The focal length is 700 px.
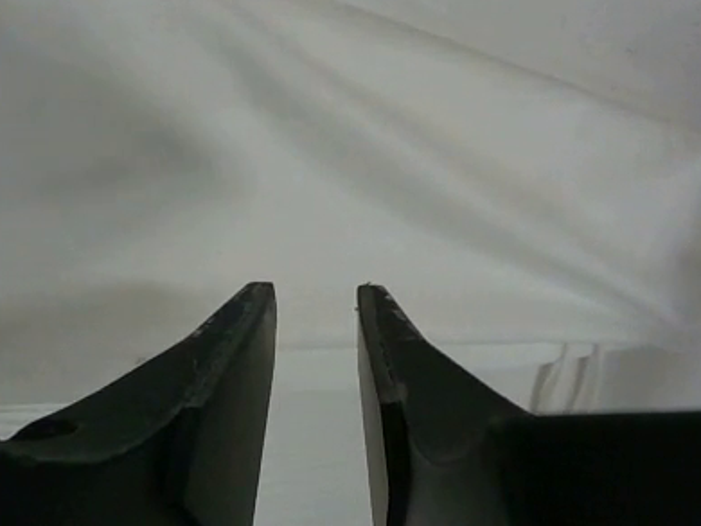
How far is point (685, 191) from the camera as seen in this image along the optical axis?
1.138ft

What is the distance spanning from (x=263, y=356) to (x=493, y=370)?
16.1 cm

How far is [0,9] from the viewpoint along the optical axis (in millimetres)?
147

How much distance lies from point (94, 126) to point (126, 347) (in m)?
0.057

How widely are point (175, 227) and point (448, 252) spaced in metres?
0.104

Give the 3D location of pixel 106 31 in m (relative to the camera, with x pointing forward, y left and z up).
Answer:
(0.162, 0.058, 0.055)

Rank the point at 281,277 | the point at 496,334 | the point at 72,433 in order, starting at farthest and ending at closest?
the point at 496,334 > the point at 281,277 > the point at 72,433

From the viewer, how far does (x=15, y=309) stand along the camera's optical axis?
0.532ft

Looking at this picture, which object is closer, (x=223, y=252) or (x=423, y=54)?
(x=223, y=252)

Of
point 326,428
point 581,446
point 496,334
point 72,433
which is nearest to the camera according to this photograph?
point 581,446

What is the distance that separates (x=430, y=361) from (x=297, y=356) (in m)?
0.122

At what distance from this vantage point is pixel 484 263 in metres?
0.263

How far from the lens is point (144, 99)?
171 millimetres

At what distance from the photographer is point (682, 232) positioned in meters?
0.355

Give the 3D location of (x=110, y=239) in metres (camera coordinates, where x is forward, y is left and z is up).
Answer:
(0.173, 0.060, 0.006)

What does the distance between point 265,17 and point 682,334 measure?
29.3cm

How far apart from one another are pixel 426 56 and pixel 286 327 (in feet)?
0.322

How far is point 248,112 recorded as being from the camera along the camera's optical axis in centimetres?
19.0

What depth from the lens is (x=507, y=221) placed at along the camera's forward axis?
0.875 feet

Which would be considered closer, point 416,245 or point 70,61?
point 70,61

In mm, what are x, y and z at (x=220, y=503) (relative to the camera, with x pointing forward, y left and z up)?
(96, 18, -32)

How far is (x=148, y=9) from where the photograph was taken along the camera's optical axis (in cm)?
16.7

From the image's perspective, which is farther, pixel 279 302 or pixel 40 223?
pixel 279 302
